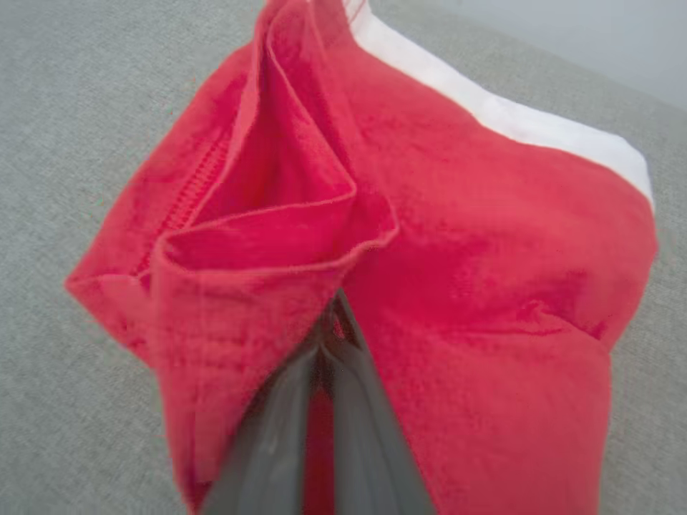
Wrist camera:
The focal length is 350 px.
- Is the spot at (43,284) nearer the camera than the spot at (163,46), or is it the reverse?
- That would be the spot at (43,284).
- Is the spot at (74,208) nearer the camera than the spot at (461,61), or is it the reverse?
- That would be the spot at (74,208).
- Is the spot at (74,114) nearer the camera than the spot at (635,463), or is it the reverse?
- That would be the spot at (635,463).
